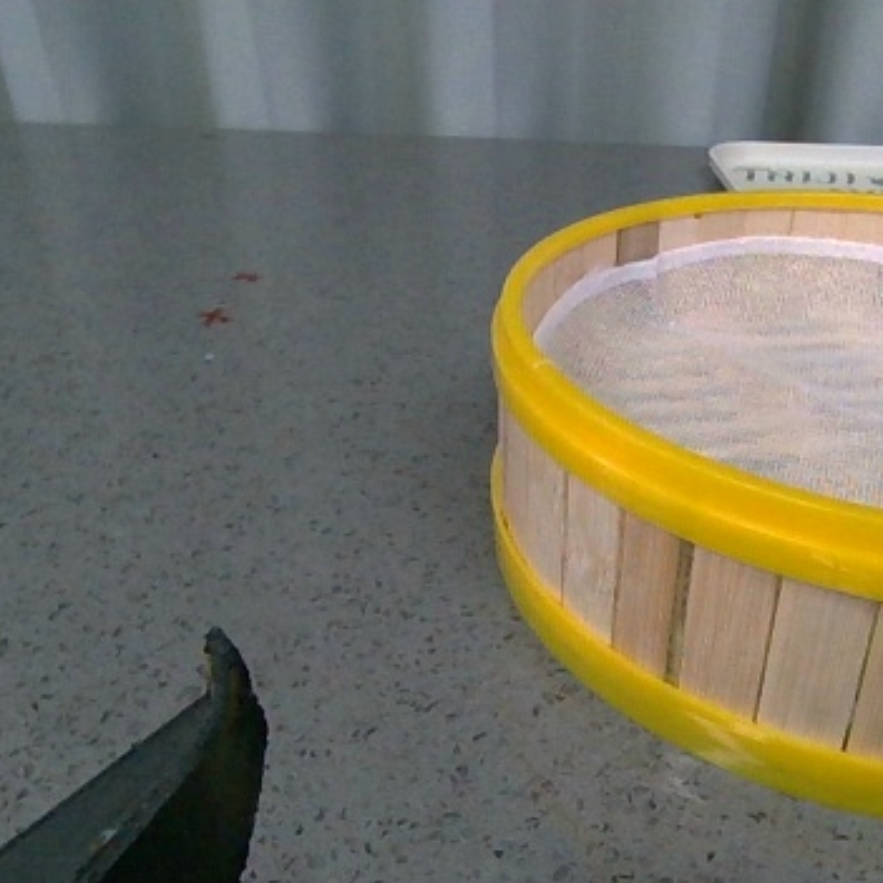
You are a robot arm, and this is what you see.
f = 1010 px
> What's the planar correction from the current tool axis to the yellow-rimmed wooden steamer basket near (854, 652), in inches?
Right 1.6 inches, down 1.8 inches
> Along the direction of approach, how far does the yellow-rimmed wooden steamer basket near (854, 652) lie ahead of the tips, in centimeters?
Around 6.7 centimeters
